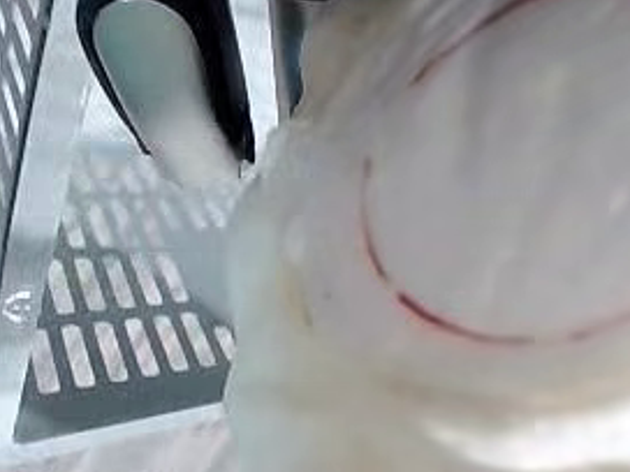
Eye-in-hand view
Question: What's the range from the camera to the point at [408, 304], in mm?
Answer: 73

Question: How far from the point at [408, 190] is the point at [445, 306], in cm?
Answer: 1.3

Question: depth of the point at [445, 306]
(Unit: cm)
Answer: 6.9

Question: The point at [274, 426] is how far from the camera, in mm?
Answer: 83

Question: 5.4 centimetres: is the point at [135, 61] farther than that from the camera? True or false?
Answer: true

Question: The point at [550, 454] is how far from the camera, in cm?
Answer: 6.1

